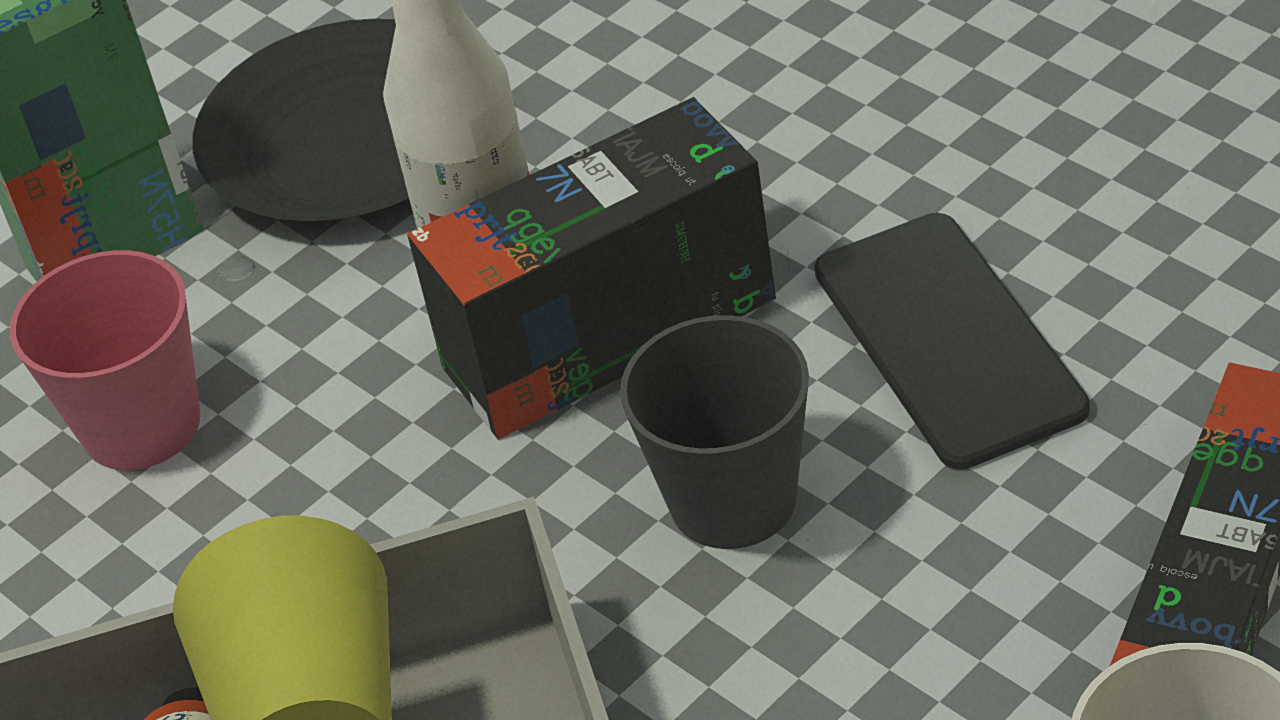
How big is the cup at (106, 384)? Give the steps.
Real size: about 10.5 cm
Edges: (90, 255), (117, 469)
Size in the image = sqrt((117 - 90)^2 + (469 - 255)^2) = 216 px
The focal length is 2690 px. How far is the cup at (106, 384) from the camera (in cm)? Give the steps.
Depth = focal length * real size / size in the image = 2690 * 10.5 / 216 = 130.8 cm
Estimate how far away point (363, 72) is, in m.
1.500
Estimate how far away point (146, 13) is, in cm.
157.8
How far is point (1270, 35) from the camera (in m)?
1.434
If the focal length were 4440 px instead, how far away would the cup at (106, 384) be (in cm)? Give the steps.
Depth = focal length * real size / size in the image = 4440 * 10.5 / 216 = 215.8 cm
